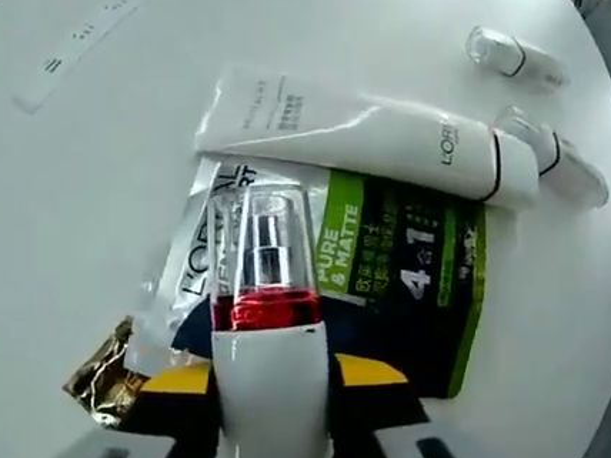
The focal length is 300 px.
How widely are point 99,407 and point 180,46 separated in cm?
22.9

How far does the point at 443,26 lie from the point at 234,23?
17.6 centimetres

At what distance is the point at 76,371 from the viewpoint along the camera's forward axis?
0.111 m

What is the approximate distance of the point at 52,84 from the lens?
0.496ft

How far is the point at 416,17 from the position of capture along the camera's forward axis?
0.196 m

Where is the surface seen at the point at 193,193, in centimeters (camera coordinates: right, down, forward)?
(-5.4, -1.8, 13.9)

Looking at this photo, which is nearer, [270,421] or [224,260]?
[270,421]

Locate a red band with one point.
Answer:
(270,310)

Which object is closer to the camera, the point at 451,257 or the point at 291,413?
the point at 291,413

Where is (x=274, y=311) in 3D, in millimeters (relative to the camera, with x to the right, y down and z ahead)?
(-9, 26, 93)

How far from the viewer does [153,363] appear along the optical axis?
0.387 ft

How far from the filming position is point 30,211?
0.128 meters

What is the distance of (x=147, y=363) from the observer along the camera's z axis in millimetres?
117

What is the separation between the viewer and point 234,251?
0.346 feet

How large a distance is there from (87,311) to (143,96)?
0.432 feet

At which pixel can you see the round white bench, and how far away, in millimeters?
(83, 167), 138 millimeters

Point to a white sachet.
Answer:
(204,238)

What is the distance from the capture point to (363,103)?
0.143 m

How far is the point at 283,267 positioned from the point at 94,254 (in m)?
0.105

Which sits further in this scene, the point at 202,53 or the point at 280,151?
the point at 202,53

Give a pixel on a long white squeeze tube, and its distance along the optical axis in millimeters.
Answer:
(369, 136), 133 millimeters
